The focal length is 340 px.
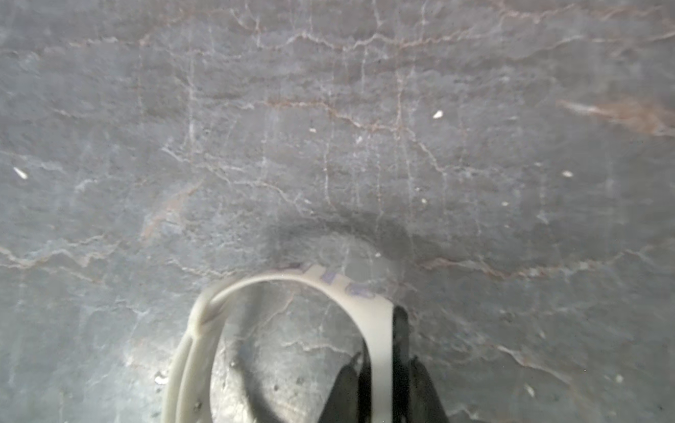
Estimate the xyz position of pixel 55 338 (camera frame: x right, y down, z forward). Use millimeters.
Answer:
(-95, 39, 135)

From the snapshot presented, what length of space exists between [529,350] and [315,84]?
0.109 m

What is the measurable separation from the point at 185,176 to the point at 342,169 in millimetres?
55

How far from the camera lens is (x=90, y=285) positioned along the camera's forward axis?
0.133m

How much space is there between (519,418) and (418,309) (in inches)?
1.74

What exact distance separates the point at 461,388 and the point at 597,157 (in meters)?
0.084

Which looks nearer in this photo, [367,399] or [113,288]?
[367,399]

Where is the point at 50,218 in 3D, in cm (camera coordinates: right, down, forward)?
(-9.9, 0.1, 13.6)

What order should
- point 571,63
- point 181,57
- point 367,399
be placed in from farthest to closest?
point 181,57, point 571,63, point 367,399

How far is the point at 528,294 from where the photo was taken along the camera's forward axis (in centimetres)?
10.7

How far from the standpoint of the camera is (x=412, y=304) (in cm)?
11.3

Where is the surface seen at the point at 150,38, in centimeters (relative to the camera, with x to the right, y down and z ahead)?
(-6.7, -5.9, 13.1)

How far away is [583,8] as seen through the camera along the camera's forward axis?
0.341 ft

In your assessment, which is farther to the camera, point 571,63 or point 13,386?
point 13,386

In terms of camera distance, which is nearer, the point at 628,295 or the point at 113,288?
the point at 628,295

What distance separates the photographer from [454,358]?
110 mm

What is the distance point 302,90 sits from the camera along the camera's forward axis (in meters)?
0.121

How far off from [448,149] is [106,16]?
0.134 m

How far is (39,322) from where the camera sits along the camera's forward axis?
5.35 inches

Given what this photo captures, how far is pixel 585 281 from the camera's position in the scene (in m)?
0.103

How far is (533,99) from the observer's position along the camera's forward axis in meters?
0.107

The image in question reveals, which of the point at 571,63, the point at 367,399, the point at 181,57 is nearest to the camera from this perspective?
the point at 367,399

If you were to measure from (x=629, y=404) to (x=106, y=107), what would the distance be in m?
0.199
